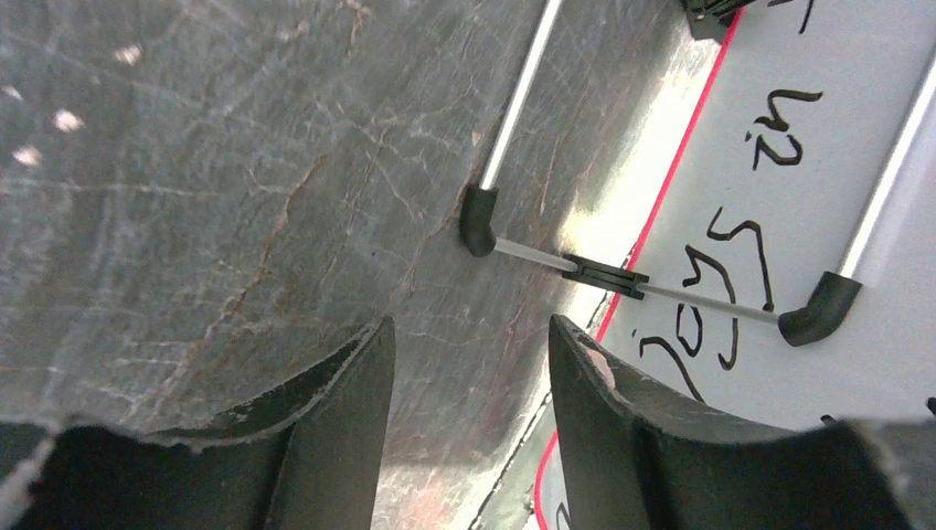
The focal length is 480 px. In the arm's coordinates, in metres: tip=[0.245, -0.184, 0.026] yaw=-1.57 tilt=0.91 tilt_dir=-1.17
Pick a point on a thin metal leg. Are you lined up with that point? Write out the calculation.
Thin metal leg: at (518, 105)
Where the gripper would land if lowered straight down: (419, 299)
Error right in the image ≈ 0.051 m
Error up in the image ≈ 0.054 m
Image right, in the arm's axes = (cos(yaw), sin(yaw)) = (cos(-1.57), sin(-1.57)) = (0.001, -1.000)
Image up, in the arm's axes = (-sin(yaw), cos(yaw)) = (1.000, 0.001)
Move = error right × image right + error up × image up = 0.051 × (0.001, -1.000) + 0.054 × (1.000, 0.001) = (0.054, -0.051) m
Target = tip + move = (0.245, -0.184) + (0.054, -0.051) = (0.299, -0.235) m
Distance to move = √(0.054² + (-0.051)²) = 0.074 m
Lined up (within 0.02 m)? 0.074 ≥ 0.02, so no
